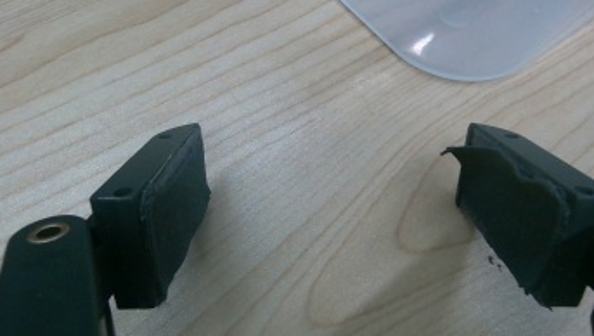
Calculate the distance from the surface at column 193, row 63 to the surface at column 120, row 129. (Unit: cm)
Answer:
About 3.2 cm.
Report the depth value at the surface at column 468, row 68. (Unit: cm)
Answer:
About 12.4 cm.
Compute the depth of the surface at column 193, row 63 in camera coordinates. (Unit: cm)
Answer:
About 12.6 cm.
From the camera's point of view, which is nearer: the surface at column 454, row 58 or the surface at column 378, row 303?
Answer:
The surface at column 378, row 303.
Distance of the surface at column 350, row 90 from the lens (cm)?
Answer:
About 12.1 cm.
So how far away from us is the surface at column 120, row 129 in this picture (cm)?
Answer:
About 11.7 cm.
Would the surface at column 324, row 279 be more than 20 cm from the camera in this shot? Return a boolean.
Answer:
False
